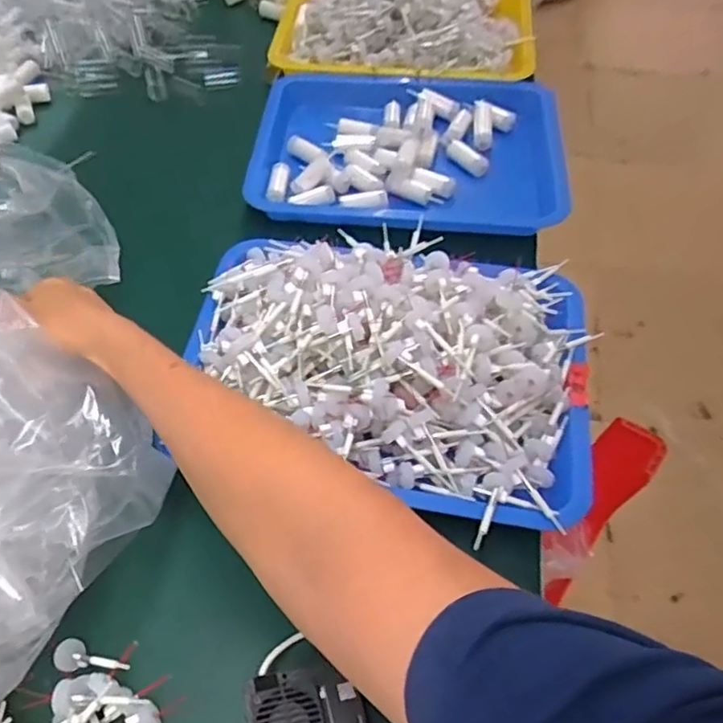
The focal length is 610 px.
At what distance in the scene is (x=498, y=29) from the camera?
87.9 cm

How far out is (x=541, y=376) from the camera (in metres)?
0.46

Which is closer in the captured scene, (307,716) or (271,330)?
(307,716)

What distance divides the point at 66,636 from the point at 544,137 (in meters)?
0.73

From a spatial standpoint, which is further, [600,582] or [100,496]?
[600,582]

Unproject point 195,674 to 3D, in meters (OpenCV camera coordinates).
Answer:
(-0.120, 0.228, 0.404)

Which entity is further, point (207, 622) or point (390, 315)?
point (390, 315)

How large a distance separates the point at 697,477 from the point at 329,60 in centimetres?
101.7

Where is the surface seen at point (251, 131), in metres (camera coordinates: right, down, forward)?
(-0.136, -0.271, 0.764)

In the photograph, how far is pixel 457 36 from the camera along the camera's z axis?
2.779 feet

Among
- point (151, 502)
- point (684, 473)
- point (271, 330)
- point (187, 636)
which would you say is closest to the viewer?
point (151, 502)

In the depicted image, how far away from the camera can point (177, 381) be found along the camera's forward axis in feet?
1.13

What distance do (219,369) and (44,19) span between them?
68.8cm

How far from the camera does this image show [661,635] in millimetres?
1373

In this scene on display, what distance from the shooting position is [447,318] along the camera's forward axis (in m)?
0.48

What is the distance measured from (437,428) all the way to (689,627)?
1.23 metres

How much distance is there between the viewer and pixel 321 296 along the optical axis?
47.1cm

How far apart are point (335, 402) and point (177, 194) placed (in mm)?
451

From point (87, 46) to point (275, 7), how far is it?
0.29m

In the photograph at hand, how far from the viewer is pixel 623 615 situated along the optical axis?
1.34 meters

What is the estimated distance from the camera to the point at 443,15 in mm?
846

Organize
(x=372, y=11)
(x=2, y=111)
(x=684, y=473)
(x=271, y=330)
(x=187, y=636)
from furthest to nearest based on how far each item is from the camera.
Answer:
(x=684, y=473), (x=372, y=11), (x=2, y=111), (x=271, y=330), (x=187, y=636)

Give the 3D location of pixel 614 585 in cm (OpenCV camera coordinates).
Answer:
(53.2, 48.0, 130.1)
